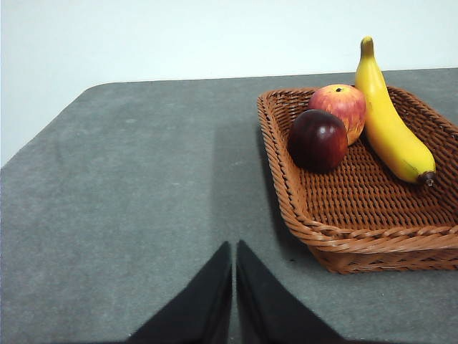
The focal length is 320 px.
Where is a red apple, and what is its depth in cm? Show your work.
Pixel: (344, 100)
Opposite edges: (322, 87), (363, 126)
Apparent size = √((363 - 322)² + (126 - 87)²) = 57 px
True size ≈ 6.6 cm
Distance from the camera = focal length · true size / apparent size = 320 · 6.6 / 57 = 37.1 cm
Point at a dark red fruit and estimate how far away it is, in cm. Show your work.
Pixel: (317, 140)
Opposite edges: (317, 110), (317, 172)
Apparent size = 172 - 110 = 62 px
True size ≈ 6.6 cm
Distance from the camera = focal length · true size / apparent size = 320 · 6.6 / 62 = 34.1 cm
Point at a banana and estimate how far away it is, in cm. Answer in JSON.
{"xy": [409, 159], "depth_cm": 31.2}
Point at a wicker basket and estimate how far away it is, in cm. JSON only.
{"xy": [361, 220], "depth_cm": 29.4}
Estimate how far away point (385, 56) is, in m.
0.695
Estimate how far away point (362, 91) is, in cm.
39.2
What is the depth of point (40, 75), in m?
0.674
